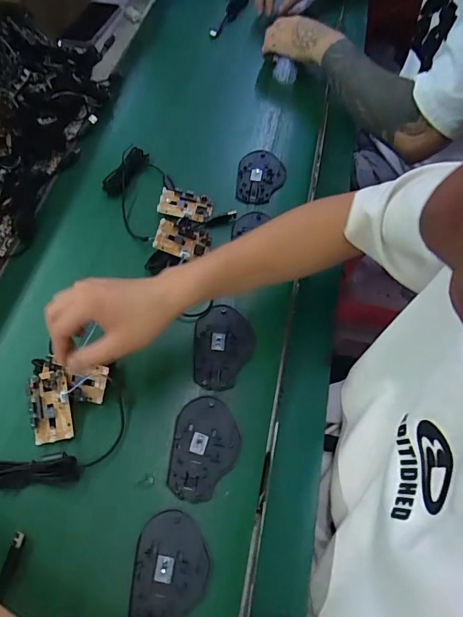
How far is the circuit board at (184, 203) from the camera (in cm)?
59.9
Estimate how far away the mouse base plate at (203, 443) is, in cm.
44.4
